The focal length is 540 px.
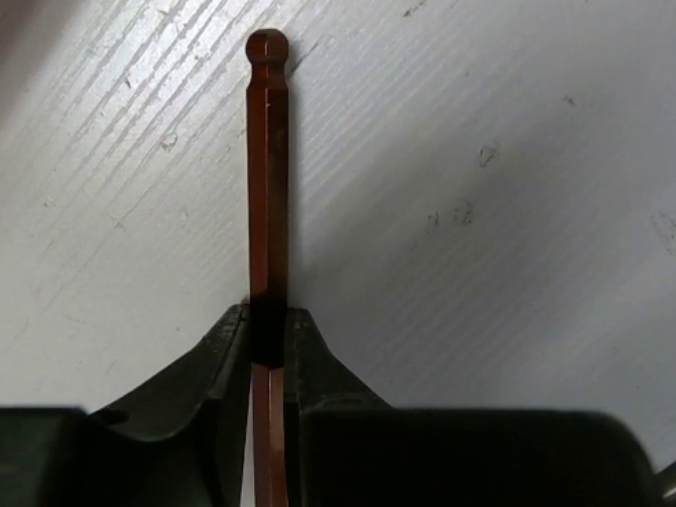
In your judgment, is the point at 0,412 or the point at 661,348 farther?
the point at 661,348

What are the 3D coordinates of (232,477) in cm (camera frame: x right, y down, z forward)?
(-2.1, 4.4, 10.3)

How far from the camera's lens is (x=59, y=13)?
12.5 cm

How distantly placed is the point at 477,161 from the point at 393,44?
1.39 inches

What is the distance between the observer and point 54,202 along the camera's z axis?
0.140 metres

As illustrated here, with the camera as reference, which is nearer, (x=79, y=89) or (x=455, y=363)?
(x=79, y=89)

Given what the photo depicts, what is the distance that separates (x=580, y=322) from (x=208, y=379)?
0.352 ft

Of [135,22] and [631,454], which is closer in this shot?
[631,454]

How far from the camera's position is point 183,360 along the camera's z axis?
0.329 ft

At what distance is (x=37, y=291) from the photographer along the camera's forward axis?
0.148 m

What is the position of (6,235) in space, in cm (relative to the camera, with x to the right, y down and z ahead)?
(-9.3, -0.5, 14.2)

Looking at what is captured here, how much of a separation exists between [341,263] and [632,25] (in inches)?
3.45

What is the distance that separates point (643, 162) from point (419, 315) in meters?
0.067

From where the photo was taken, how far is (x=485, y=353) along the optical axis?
15.5 cm

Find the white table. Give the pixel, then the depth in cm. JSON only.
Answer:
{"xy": [520, 131], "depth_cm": 13.6}

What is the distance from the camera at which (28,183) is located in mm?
138

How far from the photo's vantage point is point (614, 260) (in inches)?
5.78

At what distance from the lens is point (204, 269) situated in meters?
0.146
